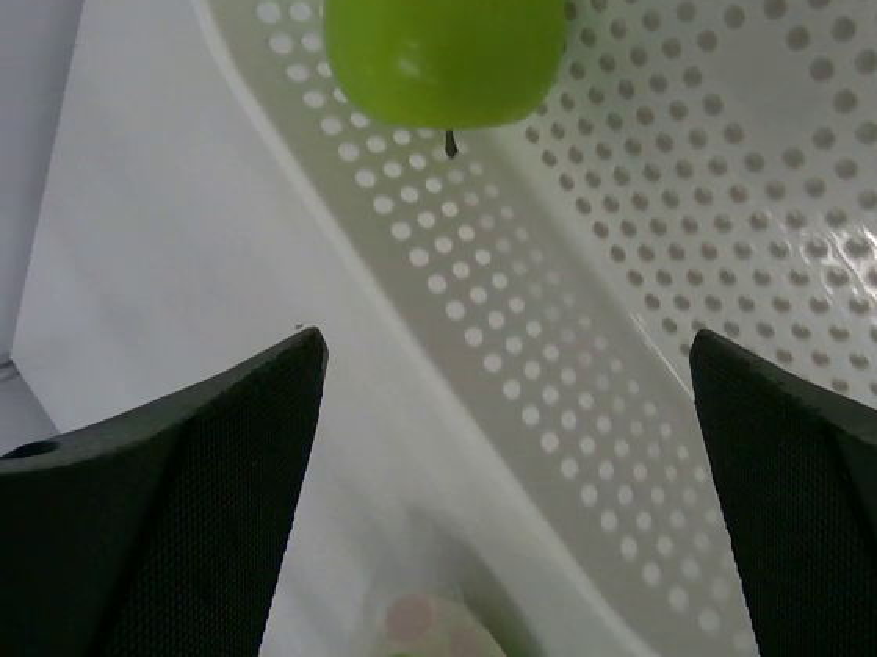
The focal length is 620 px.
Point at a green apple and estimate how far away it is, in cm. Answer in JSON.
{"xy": [447, 13], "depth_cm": 17.4}
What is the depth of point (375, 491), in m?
0.408
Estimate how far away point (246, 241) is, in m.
0.394
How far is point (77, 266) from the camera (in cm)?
57.4
